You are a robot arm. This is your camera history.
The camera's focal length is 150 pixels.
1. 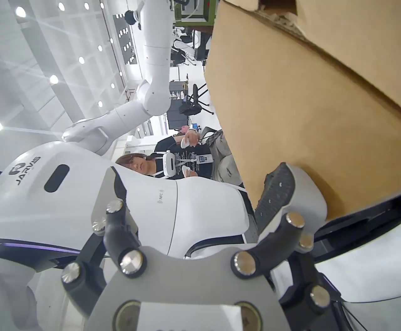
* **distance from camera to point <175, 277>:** 52 millimeters
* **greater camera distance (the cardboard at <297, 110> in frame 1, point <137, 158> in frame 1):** point <137, 158> in frame 1
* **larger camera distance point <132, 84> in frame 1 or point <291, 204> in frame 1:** point <132, 84> in frame 1
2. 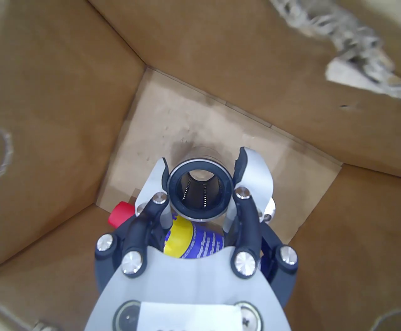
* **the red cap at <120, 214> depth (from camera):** 177 millimeters
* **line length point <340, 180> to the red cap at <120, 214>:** 278 millimeters
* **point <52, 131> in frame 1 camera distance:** 3906 millimeters
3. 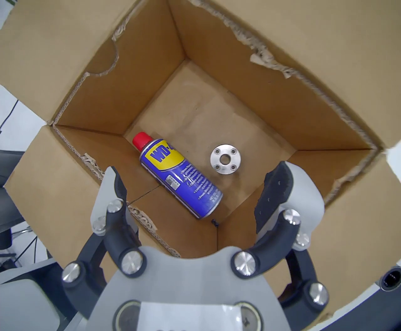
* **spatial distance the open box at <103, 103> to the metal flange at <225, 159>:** 232 millimeters
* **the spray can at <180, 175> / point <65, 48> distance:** 230 millimeters
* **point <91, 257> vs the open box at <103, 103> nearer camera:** point <91, 257>
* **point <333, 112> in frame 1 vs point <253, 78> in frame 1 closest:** point <333, 112> in frame 1
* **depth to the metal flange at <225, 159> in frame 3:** 292 millimeters
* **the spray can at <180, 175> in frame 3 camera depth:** 256 millimeters
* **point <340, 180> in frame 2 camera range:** 176 millimeters
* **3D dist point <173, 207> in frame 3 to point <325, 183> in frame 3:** 206 millimeters
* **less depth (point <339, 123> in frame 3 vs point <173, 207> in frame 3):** point <339, 123> in frame 3
